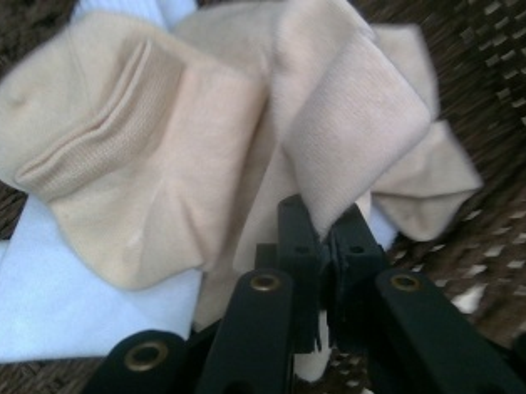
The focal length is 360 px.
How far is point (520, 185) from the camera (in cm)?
20.6
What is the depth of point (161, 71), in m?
0.137
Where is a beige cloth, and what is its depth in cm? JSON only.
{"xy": [138, 129], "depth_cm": 13.6}
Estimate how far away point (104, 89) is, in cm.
13.0
